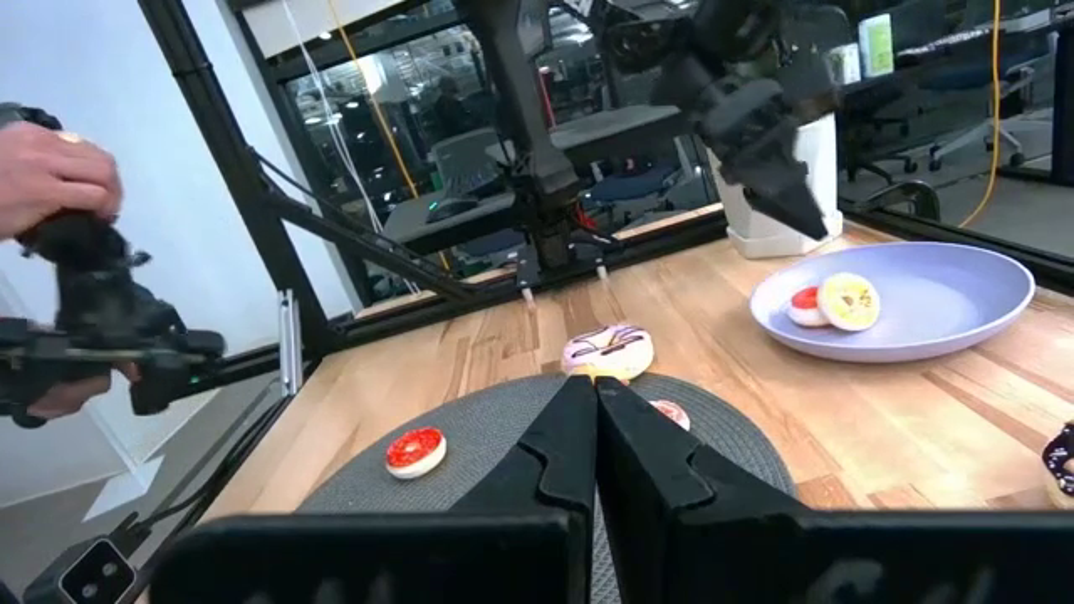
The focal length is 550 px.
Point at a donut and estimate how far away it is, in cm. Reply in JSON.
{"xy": [420, 447], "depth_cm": 43.4}
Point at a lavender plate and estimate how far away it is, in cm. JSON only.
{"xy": [952, 287], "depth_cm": 44.3}
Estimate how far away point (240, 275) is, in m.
2.99
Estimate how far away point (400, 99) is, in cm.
345.6
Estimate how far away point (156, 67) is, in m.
2.69
